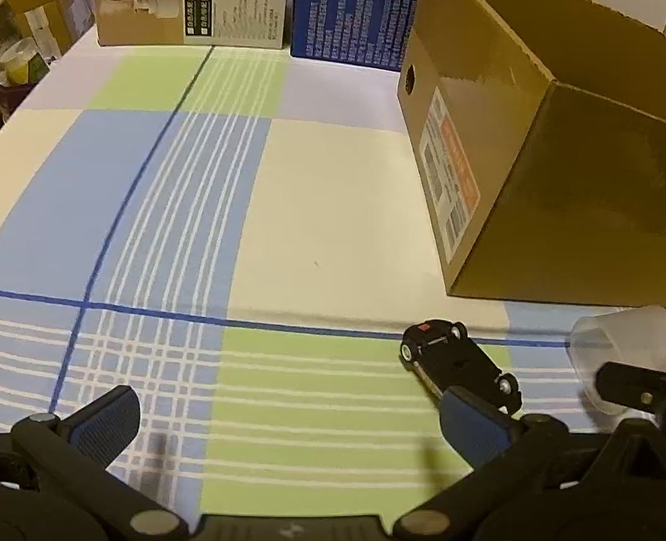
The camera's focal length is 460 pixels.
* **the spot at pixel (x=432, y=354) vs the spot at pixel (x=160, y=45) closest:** The spot at pixel (x=432, y=354).
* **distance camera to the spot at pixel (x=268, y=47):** 39.3 cm.
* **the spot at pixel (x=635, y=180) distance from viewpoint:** 17.1 cm.
